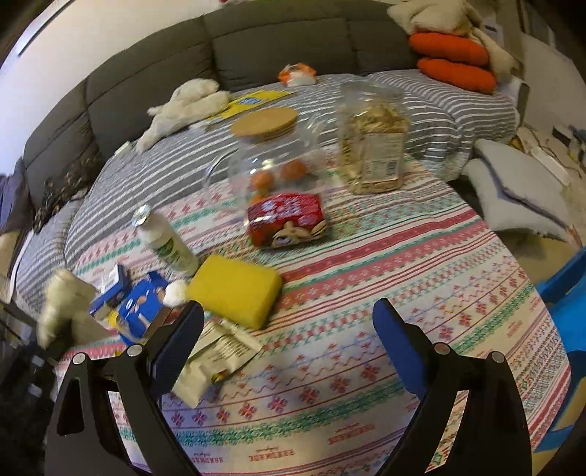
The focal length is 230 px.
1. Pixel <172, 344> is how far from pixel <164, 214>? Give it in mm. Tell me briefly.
The Euclidean distance from pixel <164, 214> to pixel <172, 344> measures 340 millimeters.
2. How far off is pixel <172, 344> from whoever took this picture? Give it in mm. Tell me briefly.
The z-distance from the camera to pixel <172, 344> is 76 millimeters.
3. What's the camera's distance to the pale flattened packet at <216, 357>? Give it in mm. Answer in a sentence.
The distance from the camera to the pale flattened packet at <216, 357> is 181 millimeters.
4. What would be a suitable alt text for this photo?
A black gripper reaches over a table with a patterned striped cloth, holding jars, packets and a bottle, with a grey sofa behind.
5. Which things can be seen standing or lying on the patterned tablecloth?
Clear jug, lidded jar, red package, yellow block-like item, white bottle, blue packets, pale packet
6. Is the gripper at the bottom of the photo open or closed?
The gripper is open, with its two black fingers spread apart.
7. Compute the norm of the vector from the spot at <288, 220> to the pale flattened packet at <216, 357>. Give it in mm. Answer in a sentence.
The pale flattened packet at <216, 357> lies at a distance from the spot at <288, 220> of about 154 millimeters.
